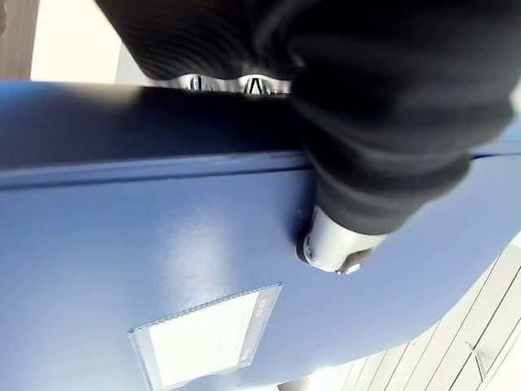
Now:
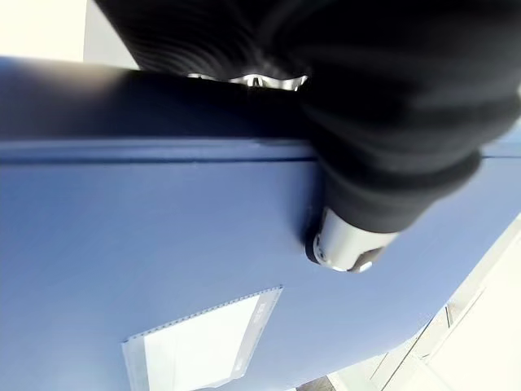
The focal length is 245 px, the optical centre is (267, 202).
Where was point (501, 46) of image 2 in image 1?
on the gripper
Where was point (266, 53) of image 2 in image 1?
on the gripper
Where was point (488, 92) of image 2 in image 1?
on the gripper
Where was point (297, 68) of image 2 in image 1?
on the gripper
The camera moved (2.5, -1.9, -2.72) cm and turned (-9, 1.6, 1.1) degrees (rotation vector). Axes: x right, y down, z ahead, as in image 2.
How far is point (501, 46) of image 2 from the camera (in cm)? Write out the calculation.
In image 1: it moves with the camera, so can't triangulate
Depth ≈ 4.1 cm
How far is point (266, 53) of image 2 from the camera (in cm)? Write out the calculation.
In image 1: it moves with the camera, so can't triangulate
Depth ≈ 6.3 cm
